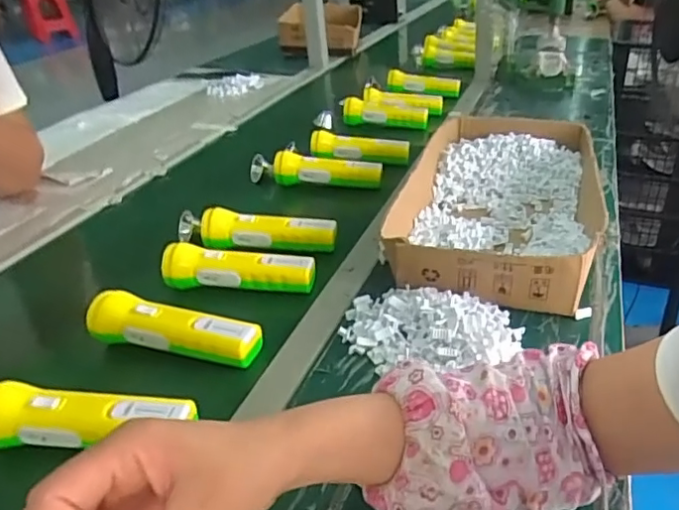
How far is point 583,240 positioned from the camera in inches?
24.71

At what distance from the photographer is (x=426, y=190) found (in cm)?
81.4

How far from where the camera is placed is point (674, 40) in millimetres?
963

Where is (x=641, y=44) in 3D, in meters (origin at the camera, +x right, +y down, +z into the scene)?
(0.855, -0.597, 1.521)

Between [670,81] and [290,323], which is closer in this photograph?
[290,323]

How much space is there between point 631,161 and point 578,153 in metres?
1.008

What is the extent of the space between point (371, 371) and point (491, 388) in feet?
0.635

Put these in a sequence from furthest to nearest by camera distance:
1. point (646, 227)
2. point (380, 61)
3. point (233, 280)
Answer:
point (380, 61) > point (646, 227) > point (233, 280)

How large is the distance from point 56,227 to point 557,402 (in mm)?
742

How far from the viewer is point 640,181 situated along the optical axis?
169.0 cm

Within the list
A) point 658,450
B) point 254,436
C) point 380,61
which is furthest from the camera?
point 380,61

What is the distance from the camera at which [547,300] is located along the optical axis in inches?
22.96

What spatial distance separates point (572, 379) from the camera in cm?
36.9

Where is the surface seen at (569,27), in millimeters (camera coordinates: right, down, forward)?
(779, -766, 1859)

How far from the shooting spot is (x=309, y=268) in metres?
0.670

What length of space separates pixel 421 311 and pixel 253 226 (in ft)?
0.921

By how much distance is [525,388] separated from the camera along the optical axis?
372 mm

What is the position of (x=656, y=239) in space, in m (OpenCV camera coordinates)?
(1.051, -0.055, 1.730)

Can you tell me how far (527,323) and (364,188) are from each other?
41.5 cm

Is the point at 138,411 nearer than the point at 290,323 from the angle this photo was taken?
Yes

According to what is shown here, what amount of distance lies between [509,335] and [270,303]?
0.288m

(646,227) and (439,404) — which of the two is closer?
(439,404)

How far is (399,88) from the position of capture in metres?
1.291
